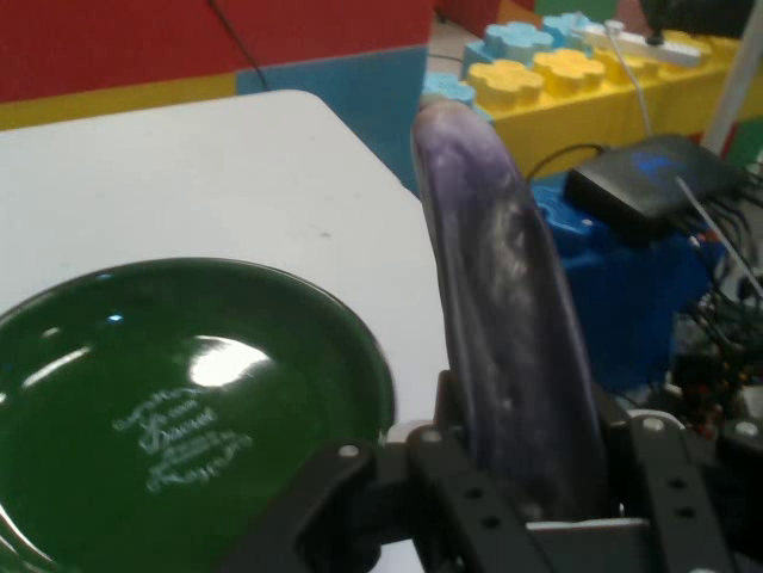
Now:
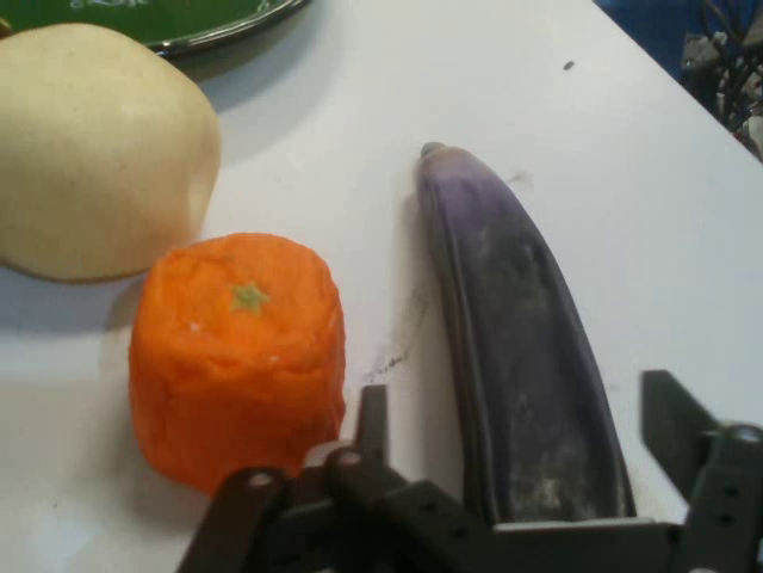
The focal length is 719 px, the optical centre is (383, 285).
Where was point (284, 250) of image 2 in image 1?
out of view
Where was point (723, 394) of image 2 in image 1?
out of view
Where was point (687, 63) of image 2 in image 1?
[680, 347]
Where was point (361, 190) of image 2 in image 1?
out of view
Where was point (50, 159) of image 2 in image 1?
out of view
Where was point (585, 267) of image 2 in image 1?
out of view
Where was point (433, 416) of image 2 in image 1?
out of view
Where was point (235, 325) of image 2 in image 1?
out of view
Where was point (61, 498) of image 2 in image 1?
out of view
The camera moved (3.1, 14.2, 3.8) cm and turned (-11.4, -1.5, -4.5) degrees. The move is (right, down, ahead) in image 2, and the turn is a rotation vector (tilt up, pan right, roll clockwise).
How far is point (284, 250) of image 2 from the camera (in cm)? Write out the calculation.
Match in image 1: out of view, so can't triangulate
Depth by eye ~ 18.9 cm
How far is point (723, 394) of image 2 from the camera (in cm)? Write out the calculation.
Match in image 1: out of view, so can't triangulate
Depth by eye ~ 23.7 cm
